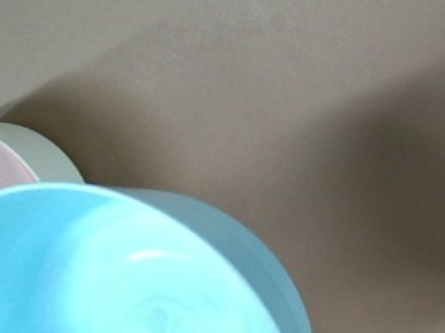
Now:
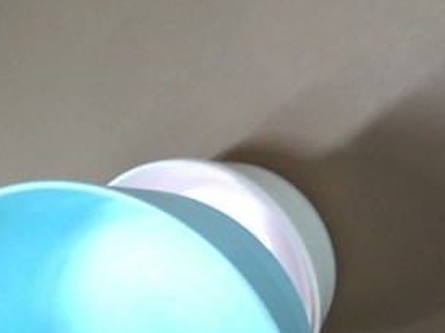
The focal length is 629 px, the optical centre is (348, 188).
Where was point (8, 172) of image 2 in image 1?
out of view
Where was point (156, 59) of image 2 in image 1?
out of view
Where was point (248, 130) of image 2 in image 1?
[26, 93]
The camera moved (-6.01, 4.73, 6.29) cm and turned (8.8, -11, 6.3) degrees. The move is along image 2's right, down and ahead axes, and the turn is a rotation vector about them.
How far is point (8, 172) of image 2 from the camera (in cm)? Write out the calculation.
In image 1: out of view, so can't triangulate
Estimated depth ≈ 37.9 cm
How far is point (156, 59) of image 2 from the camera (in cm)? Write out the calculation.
In image 1: out of view, so can't triangulate
Estimated depth ≈ 32.0 cm
